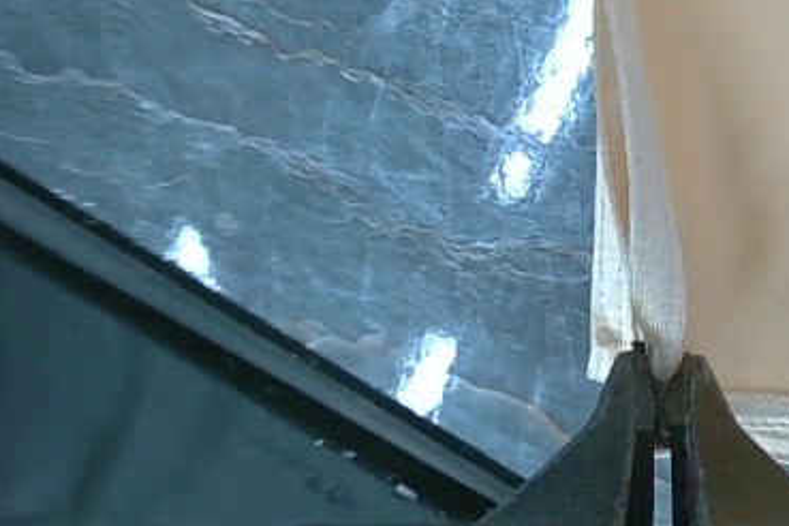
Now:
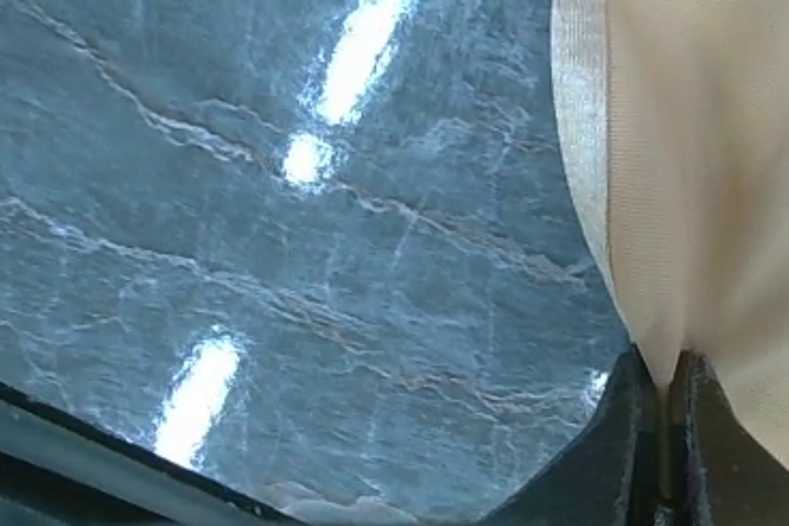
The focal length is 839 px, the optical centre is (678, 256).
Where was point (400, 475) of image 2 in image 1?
[392, 317]
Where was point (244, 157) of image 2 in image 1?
[260, 39]
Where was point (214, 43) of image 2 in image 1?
out of view
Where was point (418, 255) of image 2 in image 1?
[387, 118]
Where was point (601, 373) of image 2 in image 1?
[539, 224]
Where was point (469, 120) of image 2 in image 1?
out of view
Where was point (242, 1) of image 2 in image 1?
out of view
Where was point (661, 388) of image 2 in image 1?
on the gripper
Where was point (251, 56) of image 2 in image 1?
out of view
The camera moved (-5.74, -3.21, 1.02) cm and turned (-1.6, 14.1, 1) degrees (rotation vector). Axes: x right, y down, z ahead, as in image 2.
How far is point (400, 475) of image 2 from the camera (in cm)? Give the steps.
Match in image 1: (392, 317)
Lens distortion: small
Without the rotation = (392, 317) rotated by (1.6, -14.1, -1) degrees = (137, 307)
Shift in x = 137 - 400 = -263 px
Pixels from centre = 137 - 678 = -541 px
Depth = (focal length × move right - pixels from centre × move ahead) / shift = (839 × (-5.74) - (-541) × 1.02) / (-263) = (-4815.86 - (-551.82)) / (-263) = -4264.04 / (-263) = 16.2 cm
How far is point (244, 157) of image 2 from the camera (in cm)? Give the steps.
Match in image 1: (260, 39)
Lens distortion: small
Without the rotation = (260, 39) rotated by (1.6, -14.1, -1) degrees = (-51, -17)
Shift in x = -51 - 244 = -295 px
Pixels from centre = -51 - 678 = -729 px
Depth = (focal length × move right - pixels from centre × move ahead) / shift = (839 × (-5.74) - (-729) × 1.02) / (-295) = (-4815.86 - (-743.58)) / (-295) = -4072.28 / (-295) = 13.8 cm
